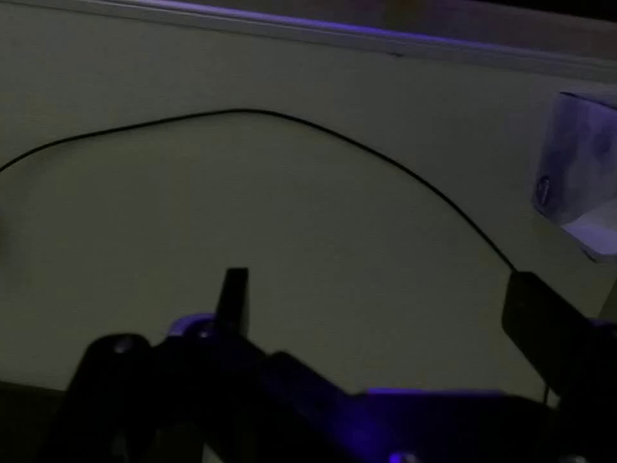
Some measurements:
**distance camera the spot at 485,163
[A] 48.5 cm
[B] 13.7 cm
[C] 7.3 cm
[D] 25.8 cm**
A

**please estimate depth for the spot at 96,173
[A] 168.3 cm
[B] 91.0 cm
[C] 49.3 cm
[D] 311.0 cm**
C

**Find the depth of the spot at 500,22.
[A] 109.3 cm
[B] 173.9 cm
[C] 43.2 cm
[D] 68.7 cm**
C

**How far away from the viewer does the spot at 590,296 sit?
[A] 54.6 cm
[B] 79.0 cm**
A

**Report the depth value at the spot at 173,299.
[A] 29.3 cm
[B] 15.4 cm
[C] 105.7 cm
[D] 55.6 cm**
D

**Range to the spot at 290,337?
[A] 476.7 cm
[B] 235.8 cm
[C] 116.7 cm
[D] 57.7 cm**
D

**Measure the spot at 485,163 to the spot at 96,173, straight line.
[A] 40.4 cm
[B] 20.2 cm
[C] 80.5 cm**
A

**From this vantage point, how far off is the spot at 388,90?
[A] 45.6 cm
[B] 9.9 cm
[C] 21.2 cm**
A

